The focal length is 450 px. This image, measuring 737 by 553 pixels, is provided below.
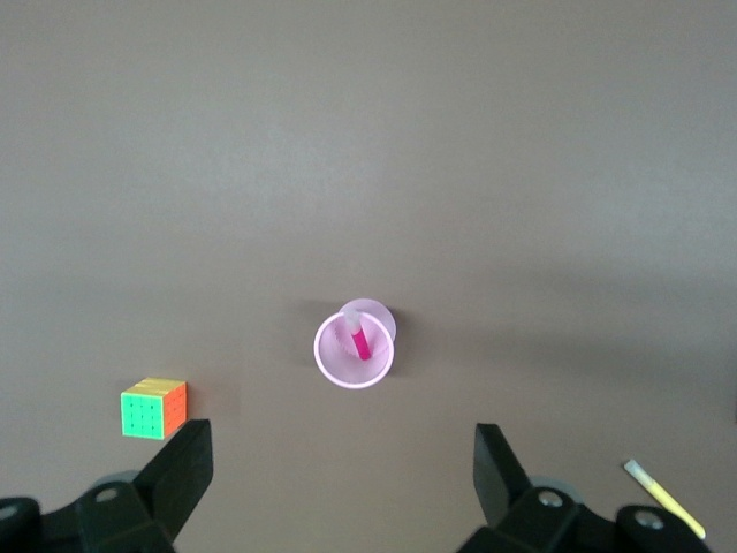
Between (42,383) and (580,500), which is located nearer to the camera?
(580,500)

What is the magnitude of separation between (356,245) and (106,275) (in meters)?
0.362

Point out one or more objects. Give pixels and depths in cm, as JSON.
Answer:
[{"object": "colourful cube", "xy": [153, 408], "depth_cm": 58.3}]

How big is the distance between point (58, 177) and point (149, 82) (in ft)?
0.621

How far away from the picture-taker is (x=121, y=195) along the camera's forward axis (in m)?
0.611

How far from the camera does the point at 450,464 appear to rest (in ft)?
2.002

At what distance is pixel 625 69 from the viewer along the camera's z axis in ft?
1.695

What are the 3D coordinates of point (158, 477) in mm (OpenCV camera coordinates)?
(-55, 51, 115)

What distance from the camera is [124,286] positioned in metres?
0.628

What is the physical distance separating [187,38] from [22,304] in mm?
450

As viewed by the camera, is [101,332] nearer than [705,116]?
No

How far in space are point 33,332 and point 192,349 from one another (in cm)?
24.8

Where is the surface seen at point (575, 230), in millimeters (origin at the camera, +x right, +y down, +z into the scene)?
(251, -62, 549)

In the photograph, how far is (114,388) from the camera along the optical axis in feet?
2.141

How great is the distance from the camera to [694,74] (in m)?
0.509

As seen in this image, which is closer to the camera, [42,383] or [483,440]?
[483,440]

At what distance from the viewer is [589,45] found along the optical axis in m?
0.518

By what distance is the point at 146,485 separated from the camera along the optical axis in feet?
0.375
